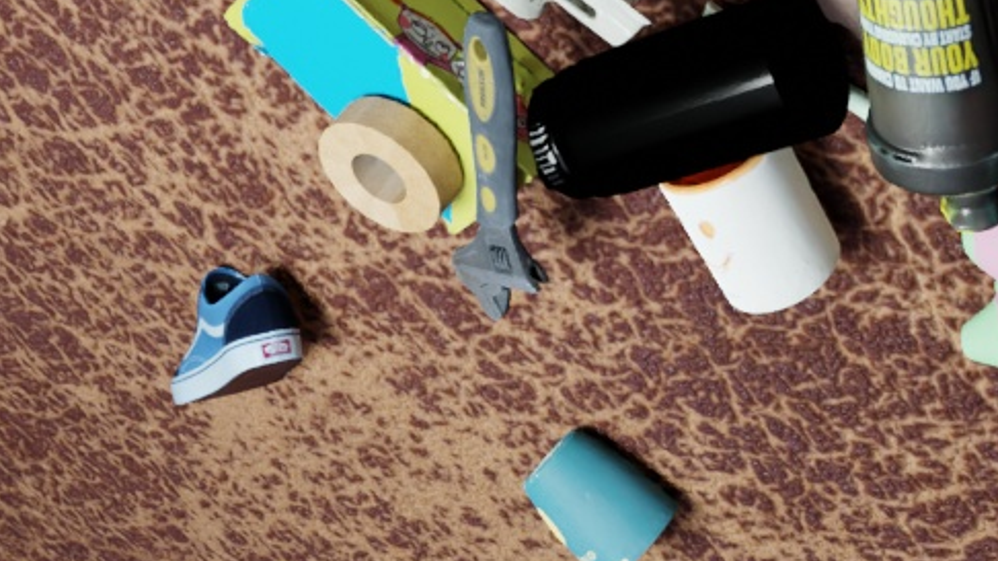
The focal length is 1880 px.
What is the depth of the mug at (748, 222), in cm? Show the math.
Opposite edges: (713, 170), (783, 311)
Actual size ~ 9.7 cm
Size in the image = sqrt((783 - 713)**2 + (311 - 170)**2) = 157 px
Distance from the camera = focal length * actual size / size in the image = 1880 * 9.7 / 157 = 116.2 cm
